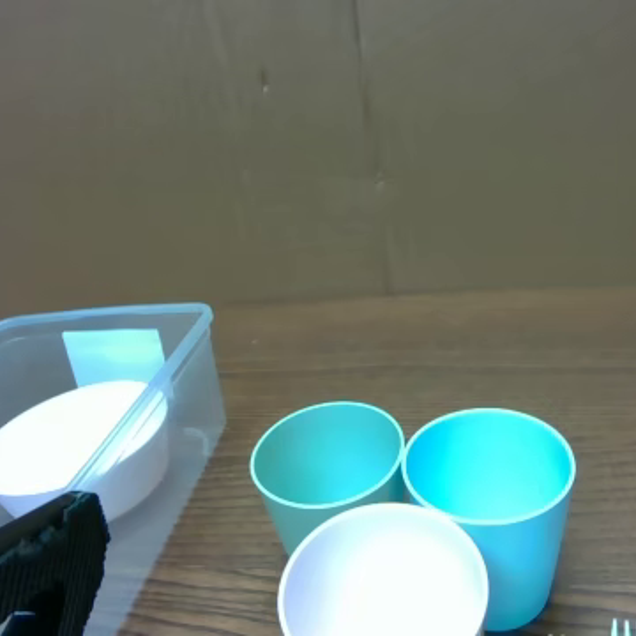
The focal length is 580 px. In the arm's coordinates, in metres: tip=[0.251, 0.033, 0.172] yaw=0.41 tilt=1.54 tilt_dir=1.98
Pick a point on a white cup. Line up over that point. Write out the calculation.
White cup: at (384, 571)
Spot straight below the gripper: below the picture
Gap right in the picture ≈ -0.009 m
Gap up in the picture ≈ 0.087 m
Picture right, in the arm's axes = (cos(yaw), sin(yaw)) = (cos(0.41), sin(0.41)) = (0.917, 0.399)
Picture up, in the arm's axes = (-sin(yaw), cos(yaw)) = (-0.399, 0.917)
Move = gap right · picture right + gap up · picture up = -0.009 · (0.917, 0.399) + 0.087 · (-0.399, 0.917) = (-0.043, 0.076) m
Goal = tip + move = (0.251, 0.033) + (-0.043, 0.076) = (0.208, 0.109) m
Distance to move = √((-0.043)² + 0.076²) = 0.087 m
Lined up before moving (within 0.02 m)? 0.087 ≥ 0.02, so no
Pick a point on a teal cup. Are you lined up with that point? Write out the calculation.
Teal cup: at (490, 458)
Spot straight below the gripper: below the picture
Gap right in the picture ≈ 0.046 m
Gap up in the picture ≈ 0.163 m
Picture right, in the arm's axes = (cos(yaw), sin(yaw)) = (cos(0.41), sin(0.41)) = (0.917, 0.399)
Picture up, in the arm's axes = (-sin(yaw), cos(yaw)) = (-0.399, 0.917)
Move = gap right · picture right + gap up · picture up = 0.046 · (0.917, 0.399) + 0.163 · (-0.399, 0.917) = (-0.023, 0.168) m
Goal = tip + move = (0.251, 0.033) + (-0.023, 0.168) = (0.228, 0.201) m
Distance to move = √((-0.023)² + 0.168²) = 0.170 m
Lined up (within 0.02 m)? 0.170 ≥ 0.02, so no
